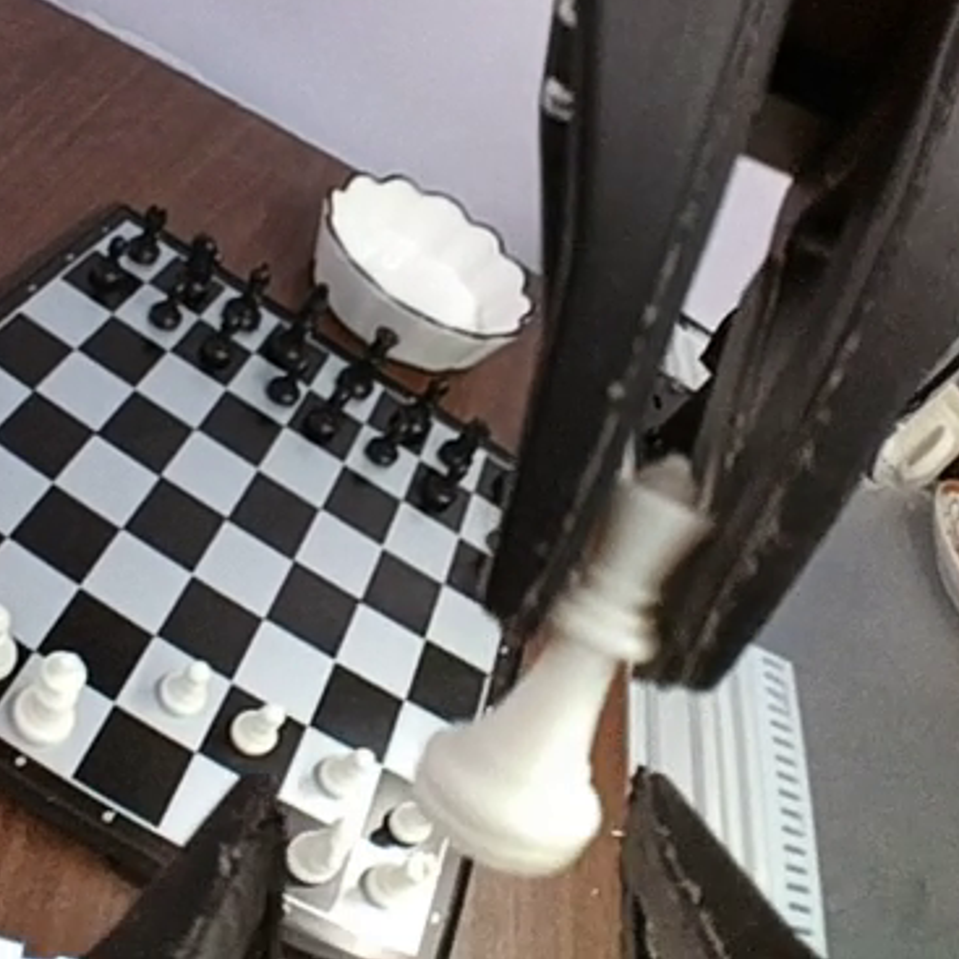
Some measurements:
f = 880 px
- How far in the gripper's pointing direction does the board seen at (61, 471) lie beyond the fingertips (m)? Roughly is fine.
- Approximately 0.20 meters.
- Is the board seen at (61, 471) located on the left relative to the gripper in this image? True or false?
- True.
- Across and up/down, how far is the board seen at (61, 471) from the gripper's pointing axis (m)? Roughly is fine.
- Left 0.15 meters, down 0.08 meters.
